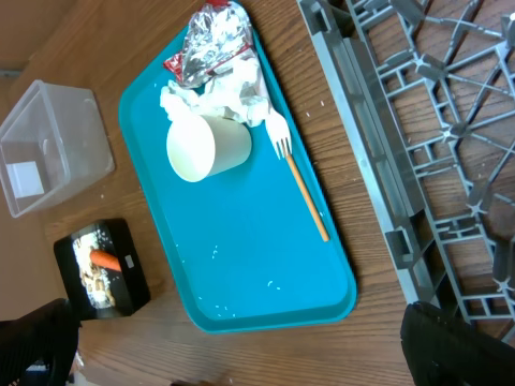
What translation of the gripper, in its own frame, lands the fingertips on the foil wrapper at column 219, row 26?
left 2.6 cm, then up 7.9 cm, then forward 36.8 cm

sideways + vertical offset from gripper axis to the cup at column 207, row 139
left 3.6 cm, then down 3.2 cm

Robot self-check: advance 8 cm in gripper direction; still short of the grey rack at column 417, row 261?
yes

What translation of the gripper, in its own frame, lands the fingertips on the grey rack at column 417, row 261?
right 13.7 cm, then down 8.9 cm, then forward 15.0 cm

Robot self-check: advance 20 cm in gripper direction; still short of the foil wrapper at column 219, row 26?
yes

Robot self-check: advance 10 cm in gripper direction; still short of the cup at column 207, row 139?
yes

